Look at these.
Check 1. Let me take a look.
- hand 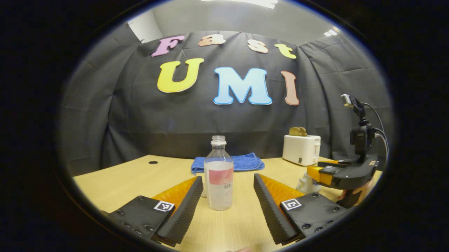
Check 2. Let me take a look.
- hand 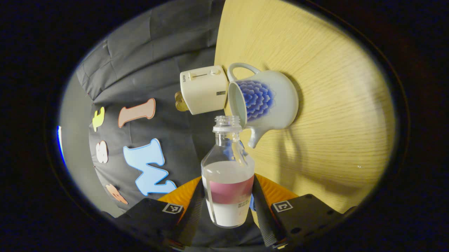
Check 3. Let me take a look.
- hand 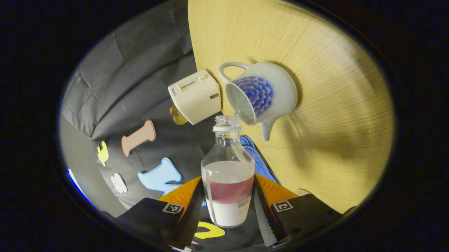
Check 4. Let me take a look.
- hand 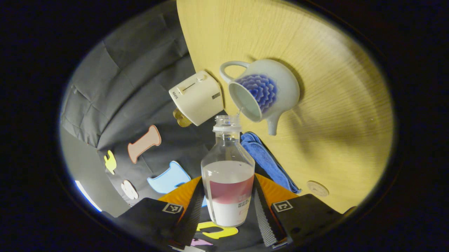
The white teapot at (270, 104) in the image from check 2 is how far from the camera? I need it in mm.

101 mm

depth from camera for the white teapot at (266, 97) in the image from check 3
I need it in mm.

98 mm

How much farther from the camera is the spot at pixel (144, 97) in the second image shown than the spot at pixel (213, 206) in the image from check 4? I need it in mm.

445 mm

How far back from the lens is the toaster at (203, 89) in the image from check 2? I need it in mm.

325 mm

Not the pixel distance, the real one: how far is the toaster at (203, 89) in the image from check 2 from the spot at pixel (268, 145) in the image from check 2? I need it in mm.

258 mm

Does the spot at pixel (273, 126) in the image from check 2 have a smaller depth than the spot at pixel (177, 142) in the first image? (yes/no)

Yes

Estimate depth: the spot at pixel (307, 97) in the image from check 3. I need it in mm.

103 mm

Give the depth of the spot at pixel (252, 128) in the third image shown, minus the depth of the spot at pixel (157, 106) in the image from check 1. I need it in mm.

-313 mm

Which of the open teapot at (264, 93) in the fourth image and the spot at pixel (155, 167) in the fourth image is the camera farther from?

The spot at pixel (155, 167) in the fourth image

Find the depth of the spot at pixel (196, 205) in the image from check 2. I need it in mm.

74 mm

